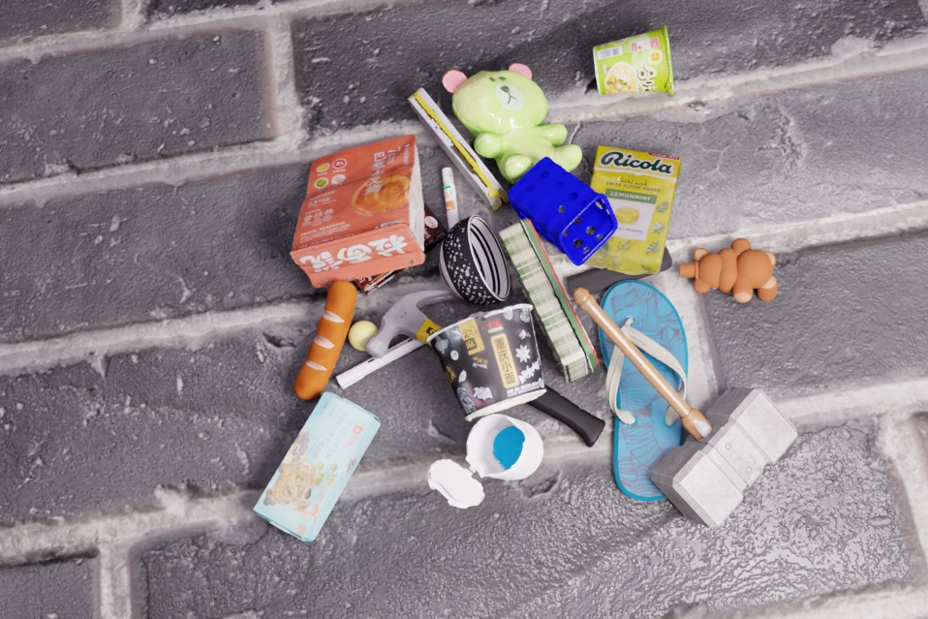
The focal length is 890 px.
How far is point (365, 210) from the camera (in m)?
1.18
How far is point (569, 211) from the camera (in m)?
1.13
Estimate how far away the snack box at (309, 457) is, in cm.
112.6
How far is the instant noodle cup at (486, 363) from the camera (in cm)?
109.0
